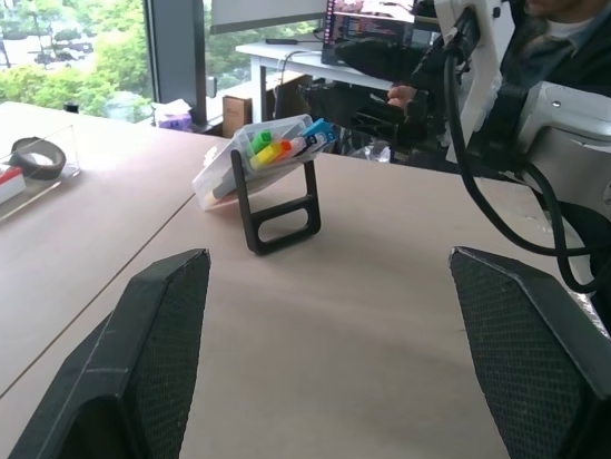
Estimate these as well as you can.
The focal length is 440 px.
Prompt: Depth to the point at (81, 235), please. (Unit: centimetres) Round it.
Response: About 41 centimetres

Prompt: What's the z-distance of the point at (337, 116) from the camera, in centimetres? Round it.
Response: About 32 centimetres

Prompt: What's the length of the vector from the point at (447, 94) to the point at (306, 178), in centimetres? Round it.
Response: About 21 centimetres

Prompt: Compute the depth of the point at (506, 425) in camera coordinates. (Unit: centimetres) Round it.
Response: About 8 centimetres

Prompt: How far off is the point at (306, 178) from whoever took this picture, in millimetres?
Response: About 415 millimetres

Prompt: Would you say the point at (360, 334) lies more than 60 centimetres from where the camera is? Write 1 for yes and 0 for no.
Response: 0

